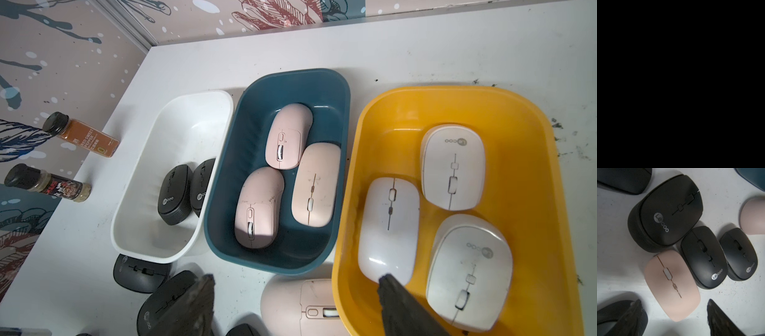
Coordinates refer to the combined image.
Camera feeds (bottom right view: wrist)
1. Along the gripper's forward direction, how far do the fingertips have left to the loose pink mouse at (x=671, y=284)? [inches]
1.0 in
